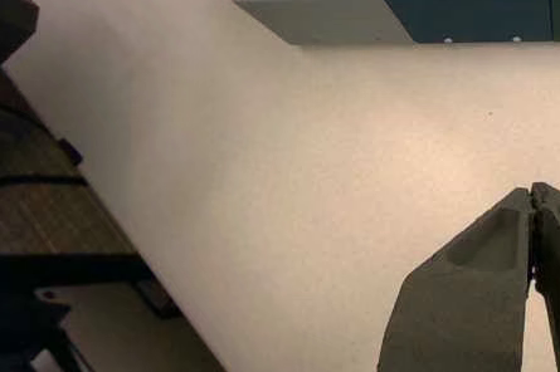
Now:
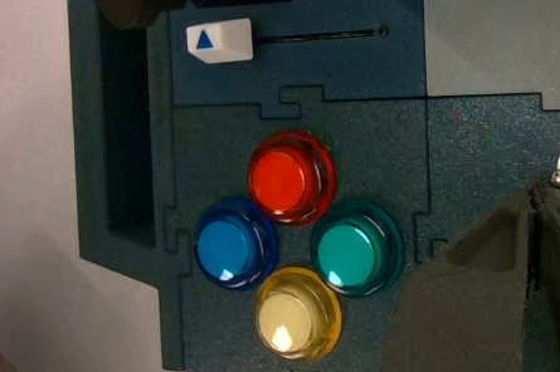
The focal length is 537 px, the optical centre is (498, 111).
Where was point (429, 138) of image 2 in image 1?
out of view
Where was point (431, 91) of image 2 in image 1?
out of view
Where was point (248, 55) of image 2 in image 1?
out of view
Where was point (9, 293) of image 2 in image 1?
[61, 56]
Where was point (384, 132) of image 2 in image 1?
out of view
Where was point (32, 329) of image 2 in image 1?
[72, 80]
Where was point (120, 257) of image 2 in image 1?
out of view
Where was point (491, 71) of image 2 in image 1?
out of view
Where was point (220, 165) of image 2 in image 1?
out of view
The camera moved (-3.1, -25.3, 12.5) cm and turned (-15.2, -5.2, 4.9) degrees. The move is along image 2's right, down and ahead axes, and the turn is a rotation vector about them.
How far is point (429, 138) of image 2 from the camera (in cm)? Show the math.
Same point in image 1: out of view, so can't triangulate
Depth by eye ≈ 17.4 cm
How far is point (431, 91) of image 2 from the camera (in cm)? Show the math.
Same point in image 1: out of view, so can't triangulate
Depth by eye ≈ 17.4 cm
